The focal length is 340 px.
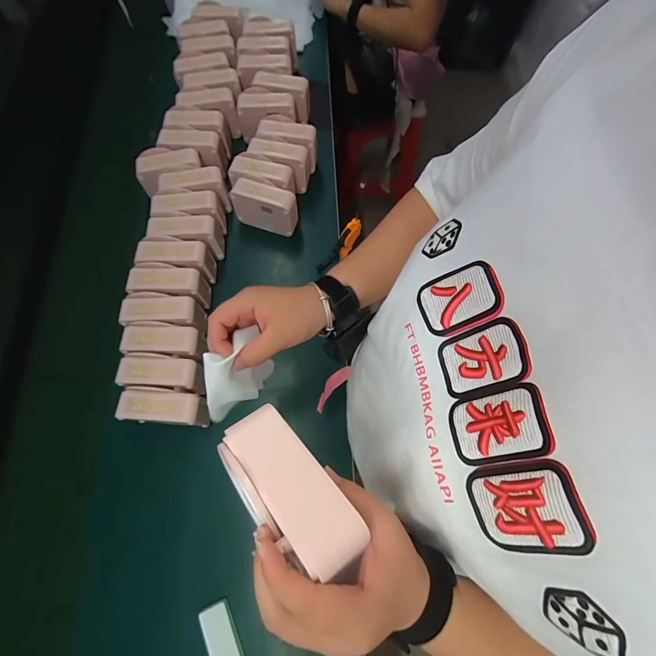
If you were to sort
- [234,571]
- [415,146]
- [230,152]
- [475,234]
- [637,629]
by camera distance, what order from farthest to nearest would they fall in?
[415,146] → [230,152] → [234,571] → [475,234] → [637,629]

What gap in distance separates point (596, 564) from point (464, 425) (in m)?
0.080

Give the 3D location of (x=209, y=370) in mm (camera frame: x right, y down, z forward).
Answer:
(-115, 41, 329)

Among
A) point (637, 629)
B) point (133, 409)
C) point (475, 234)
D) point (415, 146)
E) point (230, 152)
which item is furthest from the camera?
point (415, 146)

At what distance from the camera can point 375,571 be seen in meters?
0.227

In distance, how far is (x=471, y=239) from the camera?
22.6 cm

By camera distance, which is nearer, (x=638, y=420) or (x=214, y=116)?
(x=638, y=420)

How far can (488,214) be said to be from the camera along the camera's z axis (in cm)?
22.4

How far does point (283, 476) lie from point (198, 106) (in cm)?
78.7

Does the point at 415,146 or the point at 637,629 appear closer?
the point at 637,629

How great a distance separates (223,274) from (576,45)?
2.123 feet

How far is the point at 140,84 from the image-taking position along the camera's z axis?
96.2 cm

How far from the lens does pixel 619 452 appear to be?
0.145 m

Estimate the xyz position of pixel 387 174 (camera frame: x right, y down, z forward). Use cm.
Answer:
(23.5, -60.9, 133.5)

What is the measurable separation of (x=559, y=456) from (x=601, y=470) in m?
0.017

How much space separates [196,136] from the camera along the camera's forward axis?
0.701m

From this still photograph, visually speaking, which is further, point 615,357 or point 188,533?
point 188,533

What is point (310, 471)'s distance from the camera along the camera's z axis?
0.784 ft

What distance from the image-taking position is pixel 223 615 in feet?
1.690

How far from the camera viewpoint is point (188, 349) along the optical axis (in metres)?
0.567

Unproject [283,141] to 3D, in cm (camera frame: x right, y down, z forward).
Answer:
(-9.1, -38.3, 69.2)

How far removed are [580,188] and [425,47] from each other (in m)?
1.005

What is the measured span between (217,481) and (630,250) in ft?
2.298
